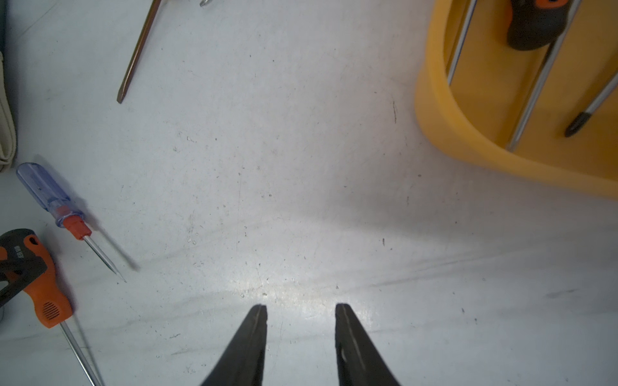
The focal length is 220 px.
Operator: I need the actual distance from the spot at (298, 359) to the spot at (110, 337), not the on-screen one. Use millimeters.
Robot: 200 millimetres.
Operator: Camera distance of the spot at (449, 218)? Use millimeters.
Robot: 145 millimetres.
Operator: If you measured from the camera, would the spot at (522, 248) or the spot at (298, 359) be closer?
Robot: The spot at (522, 248).
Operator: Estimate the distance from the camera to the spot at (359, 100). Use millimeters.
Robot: 155 millimetres.
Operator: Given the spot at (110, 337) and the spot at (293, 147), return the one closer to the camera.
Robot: The spot at (293, 147).
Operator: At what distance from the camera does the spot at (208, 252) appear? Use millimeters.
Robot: 190 millimetres.
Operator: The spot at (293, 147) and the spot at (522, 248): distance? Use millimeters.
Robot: 163 millimetres.
